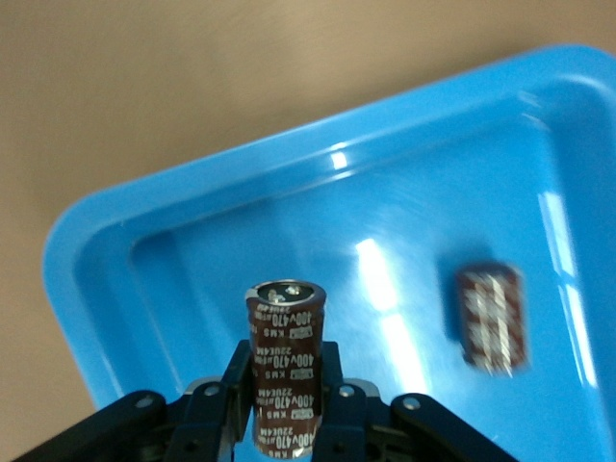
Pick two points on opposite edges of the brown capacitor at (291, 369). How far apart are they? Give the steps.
Actual size ≈ 2.4 cm
Endpoints: (252, 369), (320, 369)
Size in pixels = 320 − 252 = 68 px
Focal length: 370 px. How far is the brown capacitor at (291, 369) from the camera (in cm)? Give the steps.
Distance = focal length × actual size / size in pixels = 370 × 2.4 / 68 = 13.1 cm
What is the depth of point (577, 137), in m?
0.171
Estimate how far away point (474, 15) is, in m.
0.177
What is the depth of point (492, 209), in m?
0.189
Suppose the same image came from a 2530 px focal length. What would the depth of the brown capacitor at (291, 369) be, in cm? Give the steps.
Distance = focal length × actual size / size in pixels = 2530 × 2.4 / 68 = 89.3 cm
